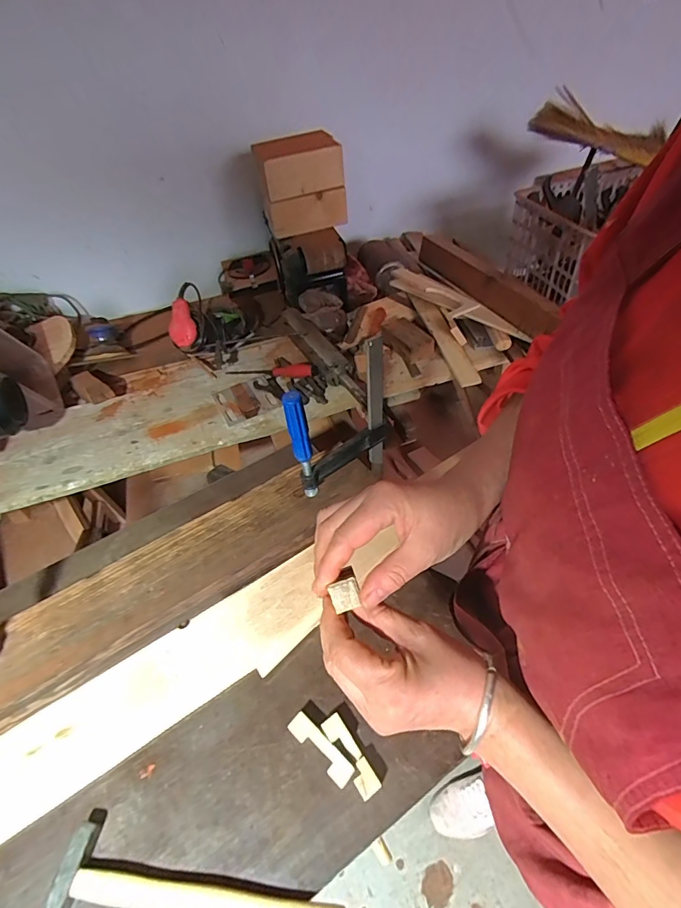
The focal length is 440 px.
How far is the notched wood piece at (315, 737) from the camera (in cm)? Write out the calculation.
Edge pixels: (294, 717), (349, 781)
Real size ≈ 9.1 cm
Size in the image = √((349 − 294)² + (781 − 717)²) = 84 px
Depth = focal length × real size / size in the image = 440 × 9.1 / 84 = 47.7 cm
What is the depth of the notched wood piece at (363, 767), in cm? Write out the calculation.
Edge pixels: (329, 716), (374, 795)
Real size ≈ 9.7 cm
Size in the image = √((374 − 329)² + (795 − 716)²) = 91 px
Depth = focal length × real size / size in the image = 440 × 9.7 / 91 = 46.9 cm
